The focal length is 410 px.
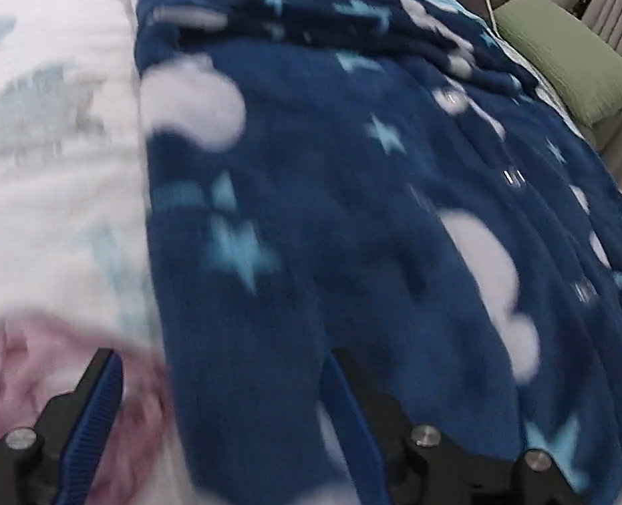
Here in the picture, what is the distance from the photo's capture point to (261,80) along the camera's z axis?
8.37 inches

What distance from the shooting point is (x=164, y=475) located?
10.5 cm

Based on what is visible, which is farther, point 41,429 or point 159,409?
point 159,409

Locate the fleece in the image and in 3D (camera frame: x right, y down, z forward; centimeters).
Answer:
(373, 208), at (2.7, -1.8, 17.5)

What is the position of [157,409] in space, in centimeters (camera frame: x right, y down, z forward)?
(-4.6, 5.0, 11.5)

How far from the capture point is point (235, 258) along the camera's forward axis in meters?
0.133

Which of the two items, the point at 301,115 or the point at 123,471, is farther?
the point at 301,115

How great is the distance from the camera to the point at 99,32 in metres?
0.238

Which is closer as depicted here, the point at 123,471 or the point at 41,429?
the point at 41,429

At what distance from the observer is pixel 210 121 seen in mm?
181

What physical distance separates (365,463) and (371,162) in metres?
0.153

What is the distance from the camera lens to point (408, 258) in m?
0.161

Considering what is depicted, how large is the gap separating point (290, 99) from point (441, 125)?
101 mm

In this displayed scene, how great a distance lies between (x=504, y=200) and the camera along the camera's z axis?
0.222 m

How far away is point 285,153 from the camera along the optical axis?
0.190m

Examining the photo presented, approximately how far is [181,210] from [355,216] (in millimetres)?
70

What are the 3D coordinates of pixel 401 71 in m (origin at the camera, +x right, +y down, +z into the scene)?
(0.070, -0.128, 0.274)
